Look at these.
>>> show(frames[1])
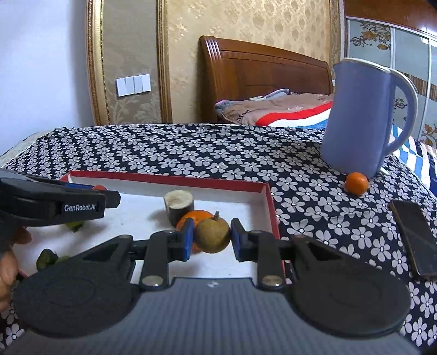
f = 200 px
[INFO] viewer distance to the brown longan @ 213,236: 4.9 in
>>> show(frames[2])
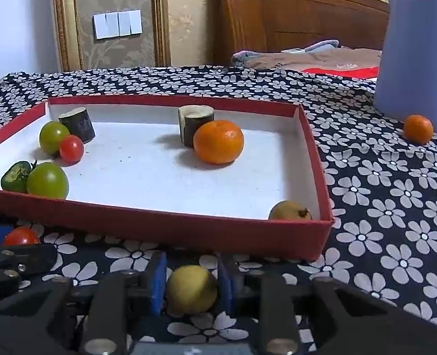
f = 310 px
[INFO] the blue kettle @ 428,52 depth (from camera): 14.0 in
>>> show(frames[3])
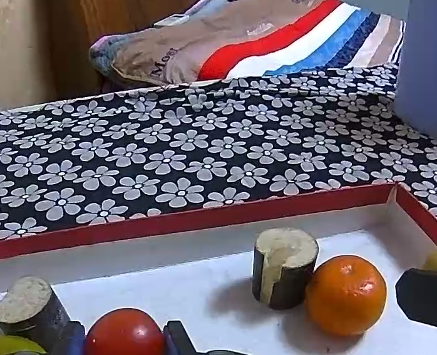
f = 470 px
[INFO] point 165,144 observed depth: 17.3 in
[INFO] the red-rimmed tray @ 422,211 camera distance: 11.3 in
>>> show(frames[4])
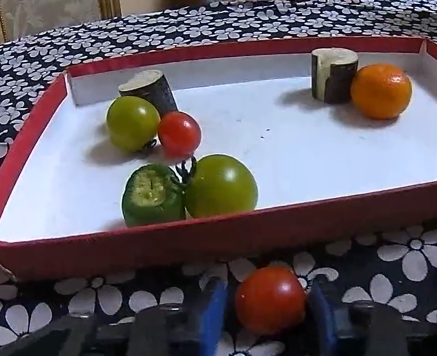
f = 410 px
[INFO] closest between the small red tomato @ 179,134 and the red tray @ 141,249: the red tray
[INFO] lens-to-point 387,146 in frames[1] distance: 11.9 in
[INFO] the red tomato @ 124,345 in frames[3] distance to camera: 5.3 in
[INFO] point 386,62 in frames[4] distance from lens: 13.0 in
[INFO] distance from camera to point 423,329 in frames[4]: 3.5 in
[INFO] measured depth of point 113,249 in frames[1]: 3.0 in
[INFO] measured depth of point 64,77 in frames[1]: 28.2 in
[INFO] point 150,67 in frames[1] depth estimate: 35.4 in
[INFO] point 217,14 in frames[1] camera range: 39.2 in
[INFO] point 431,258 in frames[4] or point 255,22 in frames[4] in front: point 431,258 in frames[4]
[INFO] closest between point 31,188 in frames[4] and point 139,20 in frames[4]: point 31,188 in frames[4]
